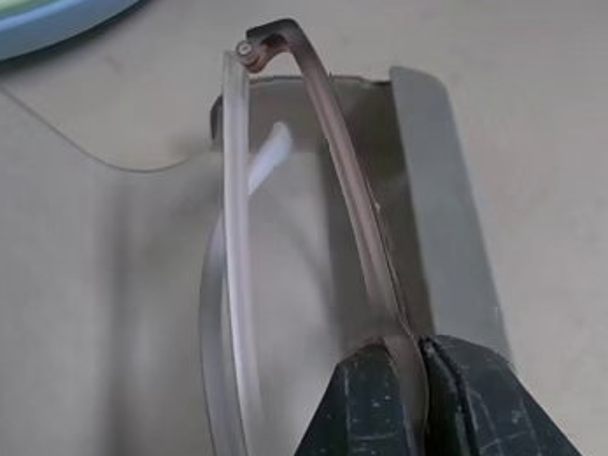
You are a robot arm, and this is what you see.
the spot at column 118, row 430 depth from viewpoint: 13.6 cm.
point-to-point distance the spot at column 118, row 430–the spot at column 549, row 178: 11.9 cm.
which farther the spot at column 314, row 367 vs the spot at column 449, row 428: The spot at column 314, row 367.
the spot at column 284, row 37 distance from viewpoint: 14.6 cm.
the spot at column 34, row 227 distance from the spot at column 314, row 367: 6.9 cm.
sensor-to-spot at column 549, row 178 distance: 17.6 cm.
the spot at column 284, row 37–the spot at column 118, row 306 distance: 6.7 cm.
